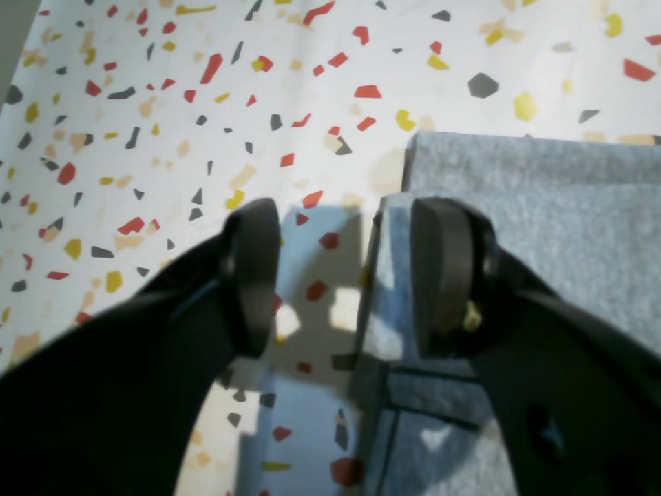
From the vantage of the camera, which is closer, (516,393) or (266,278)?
(516,393)

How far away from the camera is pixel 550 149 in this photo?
15.9 centimetres

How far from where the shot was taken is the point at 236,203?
0.667 feet

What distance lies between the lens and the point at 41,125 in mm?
259

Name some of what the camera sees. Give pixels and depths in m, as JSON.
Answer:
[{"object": "table", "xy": [181, 103], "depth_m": 0.230}, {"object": "T-shirt", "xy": [595, 233], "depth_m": 0.144}]

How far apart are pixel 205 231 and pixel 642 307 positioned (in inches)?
7.88

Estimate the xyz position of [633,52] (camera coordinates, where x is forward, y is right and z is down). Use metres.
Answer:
(0.163, 0.140, -0.090)

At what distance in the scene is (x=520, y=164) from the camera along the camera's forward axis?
0.525 feet

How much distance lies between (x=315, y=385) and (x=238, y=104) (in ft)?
0.522

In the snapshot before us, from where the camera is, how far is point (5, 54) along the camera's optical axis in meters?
0.287

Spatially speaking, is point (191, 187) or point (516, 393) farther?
point (191, 187)

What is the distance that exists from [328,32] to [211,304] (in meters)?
0.189

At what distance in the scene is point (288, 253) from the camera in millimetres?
189

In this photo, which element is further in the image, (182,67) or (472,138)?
(182,67)

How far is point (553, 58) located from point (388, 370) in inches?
6.50

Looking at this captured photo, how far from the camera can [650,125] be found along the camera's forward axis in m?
0.154

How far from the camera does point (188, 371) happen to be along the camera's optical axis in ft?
0.244

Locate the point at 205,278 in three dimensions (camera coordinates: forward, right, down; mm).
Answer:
(82, -26, 7)
